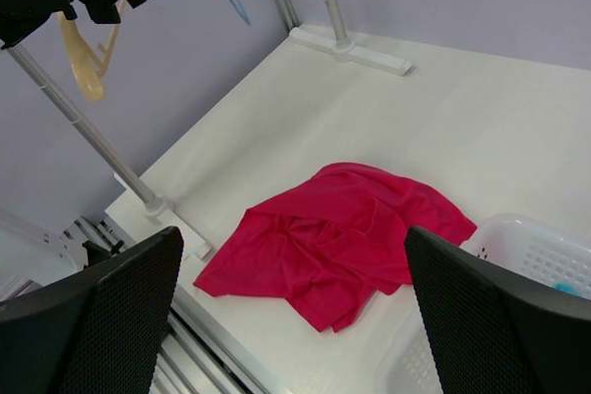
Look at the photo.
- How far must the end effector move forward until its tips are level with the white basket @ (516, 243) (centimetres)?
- 15.3 cm
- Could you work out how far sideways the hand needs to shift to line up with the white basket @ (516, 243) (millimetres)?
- Right by 257 mm
